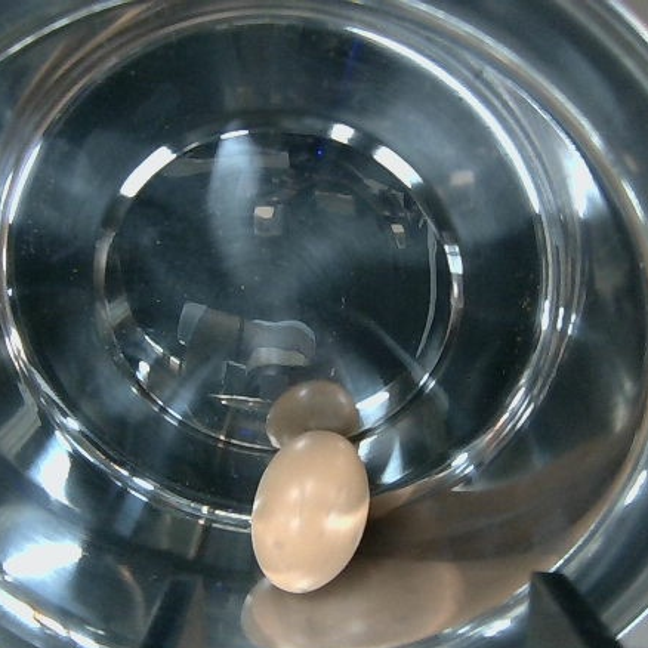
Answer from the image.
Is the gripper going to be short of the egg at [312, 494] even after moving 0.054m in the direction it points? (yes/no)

yes

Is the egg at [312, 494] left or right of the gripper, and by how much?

left 1.1cm

